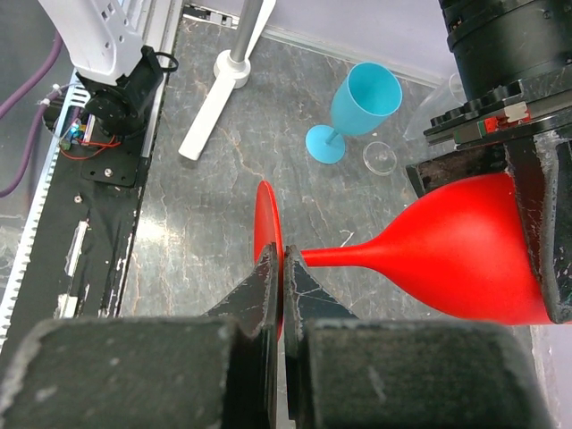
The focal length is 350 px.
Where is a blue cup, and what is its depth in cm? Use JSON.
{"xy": [368, 96], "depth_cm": 51.4}
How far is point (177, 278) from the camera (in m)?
0.480
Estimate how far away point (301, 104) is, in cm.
62.1
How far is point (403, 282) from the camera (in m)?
0.170
